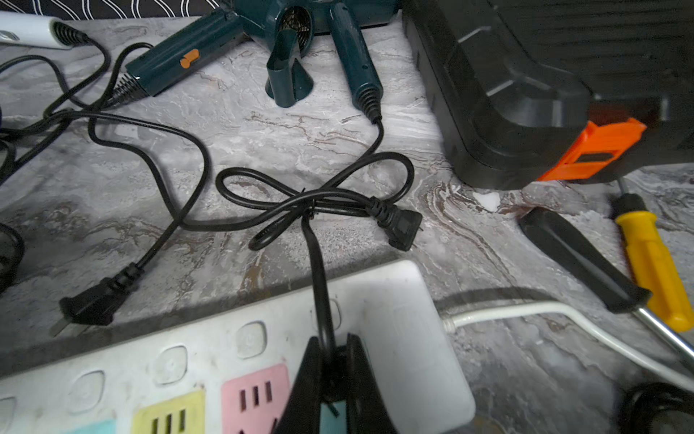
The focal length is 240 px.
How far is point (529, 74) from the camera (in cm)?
14.6
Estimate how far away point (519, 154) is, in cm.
15.6
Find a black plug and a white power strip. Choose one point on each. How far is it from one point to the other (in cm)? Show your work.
Black plug: at (92, 306), depth: about 14.6 cm
White power strip: at (88, 394), depth: about 11.5 cm
Offset in the image plane: about 4.0 cm
Depth offset = 14.6 - 11.5 = 3.1 cm
Straight-line distance = sqrt(offset in the image plane^2 + depth offset^2) = sqrt(4.0^2 + 3.1^2) = 5.1 cm
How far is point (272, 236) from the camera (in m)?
0.167
